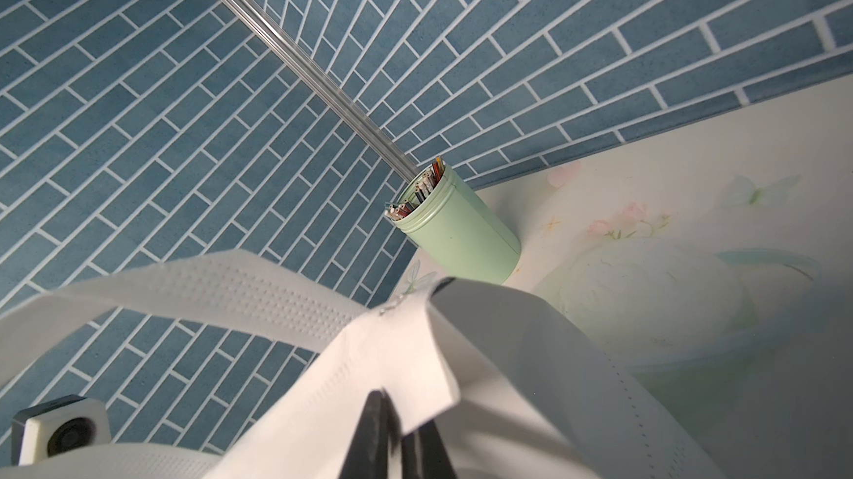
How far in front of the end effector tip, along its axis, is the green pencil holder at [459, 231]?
around 31.7 centimetres
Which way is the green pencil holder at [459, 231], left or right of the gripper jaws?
right
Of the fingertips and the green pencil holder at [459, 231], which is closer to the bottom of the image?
the fingertips
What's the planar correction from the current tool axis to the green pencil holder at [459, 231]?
right: 9.1 centimetres, then down: 12.4 centimetres
